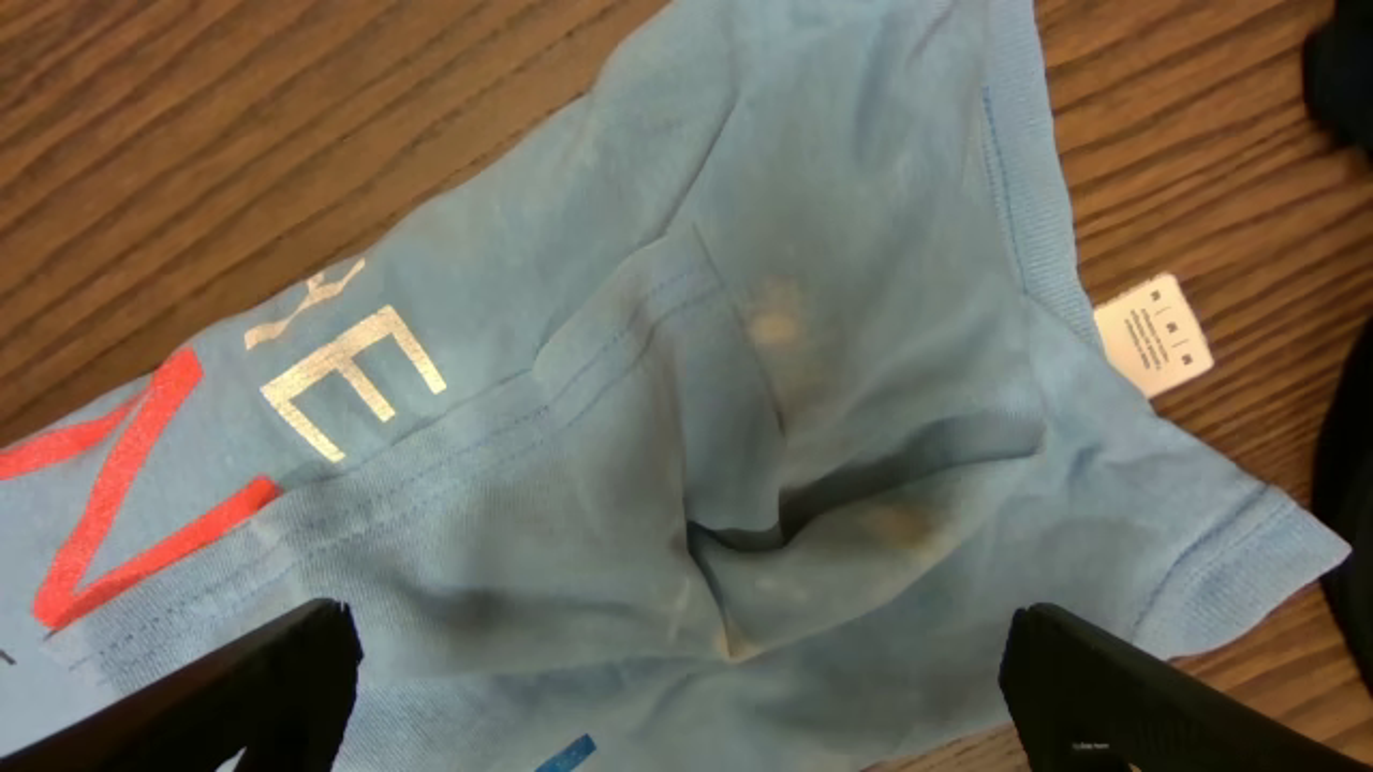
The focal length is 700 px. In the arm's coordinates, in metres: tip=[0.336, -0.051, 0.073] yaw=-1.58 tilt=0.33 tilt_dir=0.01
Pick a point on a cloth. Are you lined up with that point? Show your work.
Cloth: pixel (683, 438)
Spot straight below the gripper: (682, 511)
Gap right in the image ≈ 0.000 m
Gap up in the image ≈ 0.016 m
Image right, in the arm's axes = (cos(yaw), sin(yaw)) = (cos(-1.58), sin(-1.58)) = (-0.009, -1.000)
Image up, in the arm's axes = (-sin(yaw), cos(yaw)) = (1.000, -0.009)
Move = gap right × image right + gap up × image up = 0.000 × (-0.009, -1.000) + 0.016 × (1.000, -0.009) = (0.016, 0.000) m
New position = tip + move = (0.336, -0.051) + (0.016, 0.000) = (0.352, -0.051) m
Distance to move = √(0.016² + 0.000²) = 0.016 m
Lined up (within 0.02 m)? 0.016 < 0.02, so yes
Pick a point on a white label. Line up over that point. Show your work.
White label: pixel (1146, 320)
Spot straight below the gripper: (682, 511)
Gap right in the image ≈ 0.114 m
Gap up in the image ≈ 0.043 m
Image right, in the arm's axes = (cos(yaw), sin(yaw)) = (cos(-1.58), sin(-1.58)) = (-0.009, -1.000)
Image up, in the arm's axes = (-sin(yaw), cos(yaw)) = (1.000, -0.009)
Move = gap right × image right + gap up × image up = 0.114 × (-0.009, -1.000) + 0.043 × (1.000, -0.009) = (0.042, -0.114) m
New position = tip + move = (0.336, -0.051) + (0.042, -0.114) = (0.378, -0.165) m
Distance to move = √(0.042² + (-0.114)²) = 0.121 m
Already lined up (within 0.02 m)? 0.121 ≥ 0.02, so no
